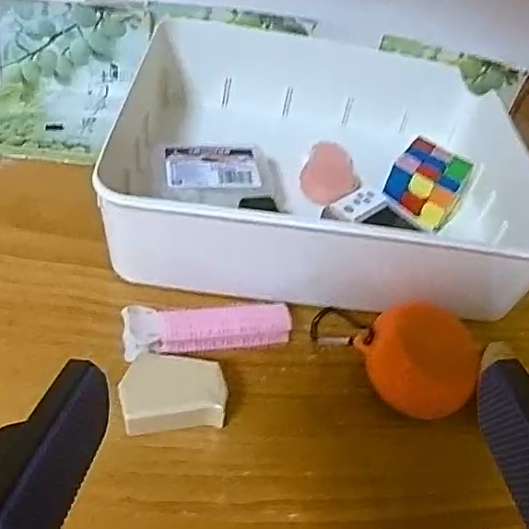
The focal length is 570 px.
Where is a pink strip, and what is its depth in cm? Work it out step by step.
Pixel: (211, 325)
Edges: (123, 333), (292, 328)
Size in pixels = √((292 - 123)² + (333 - 328)²) = 169 px
Physical size ≈ 10.1 cm
Distance = focal length · physical size / size in pixels = 570 · 10.1 / 169 = 34.1 cm
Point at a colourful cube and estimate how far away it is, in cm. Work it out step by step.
Pixel: (425, 173)
Edges: (392, 167), (459, 202)
Size in pixels = √((459 - 392)² + (202 - 167)²) = 76 px
Physical size ≈ 5.8 cm
Distance = focal length · physical size / size in pixels = 570 · 5.8 / 76 = 43.5 cm
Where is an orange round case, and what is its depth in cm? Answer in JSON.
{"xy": [425, 357], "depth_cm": 31.1}
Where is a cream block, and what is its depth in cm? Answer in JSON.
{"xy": [172, 392], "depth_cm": 28.8}
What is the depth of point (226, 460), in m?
0.290
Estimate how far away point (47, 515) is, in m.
0.078
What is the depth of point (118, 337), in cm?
33.4
